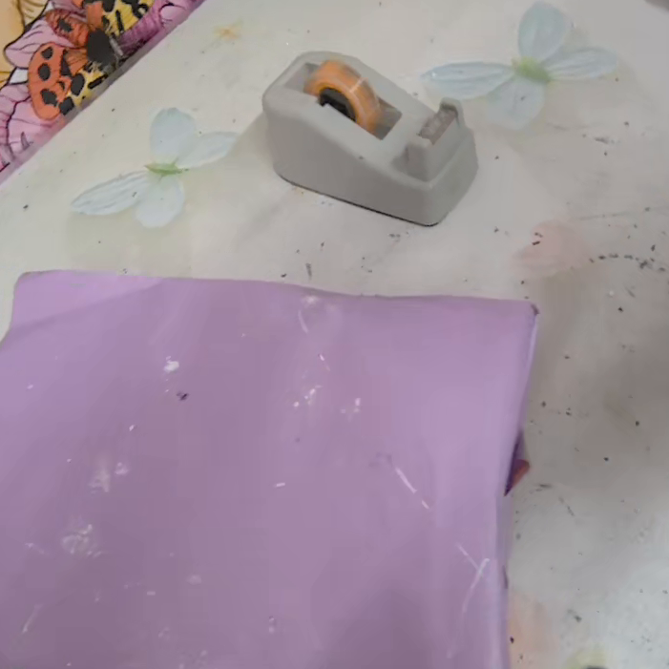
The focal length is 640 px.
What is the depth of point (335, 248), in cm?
35.7
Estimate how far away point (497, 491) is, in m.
0.180
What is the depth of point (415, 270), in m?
0.335
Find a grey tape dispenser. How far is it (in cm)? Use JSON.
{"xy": [371, 141], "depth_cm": 34.4}
